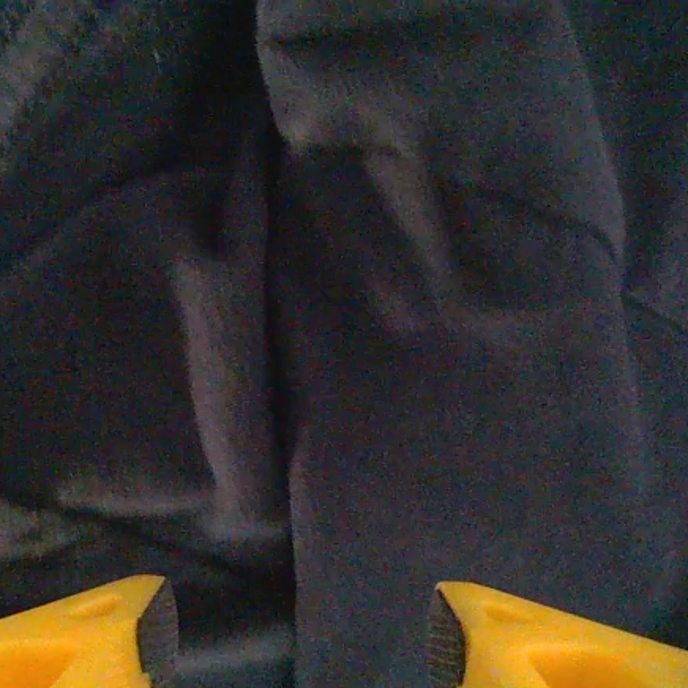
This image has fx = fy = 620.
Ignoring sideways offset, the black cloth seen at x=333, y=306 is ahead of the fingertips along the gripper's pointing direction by 3.2 cm.
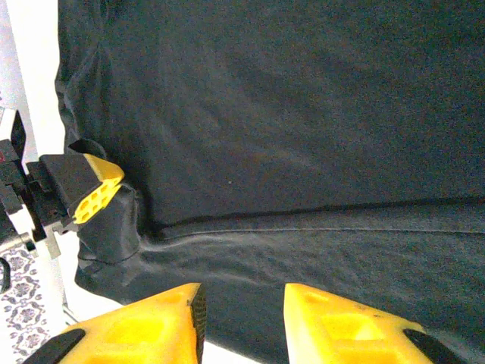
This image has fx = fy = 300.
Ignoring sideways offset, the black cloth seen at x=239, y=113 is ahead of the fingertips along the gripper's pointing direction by 15.4 cm.
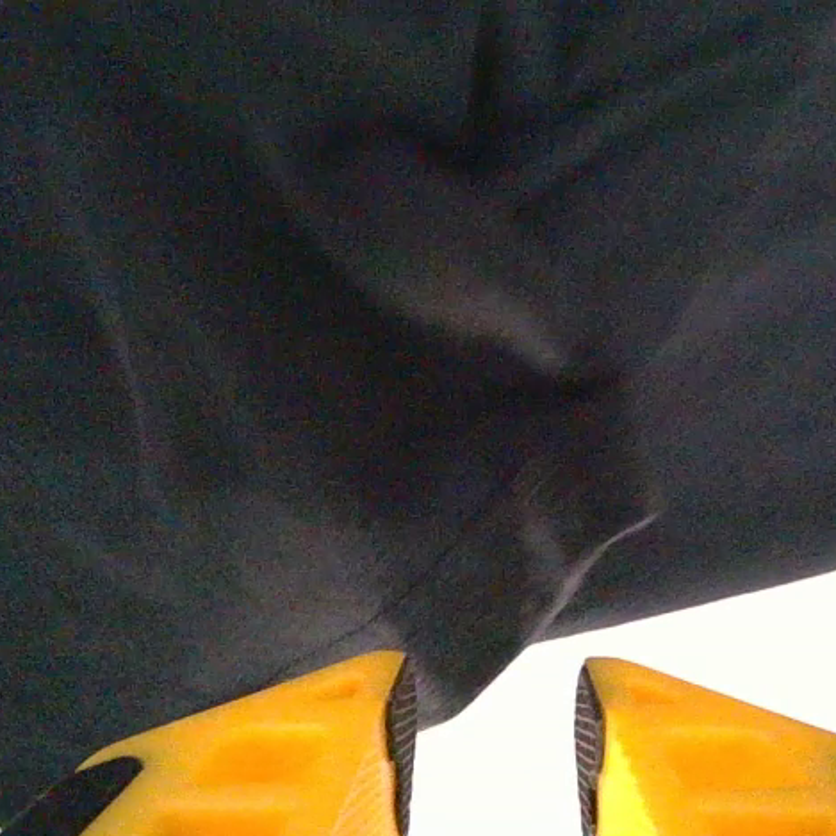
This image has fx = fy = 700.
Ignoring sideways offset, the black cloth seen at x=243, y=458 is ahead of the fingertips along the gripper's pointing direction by 5.2 cm.
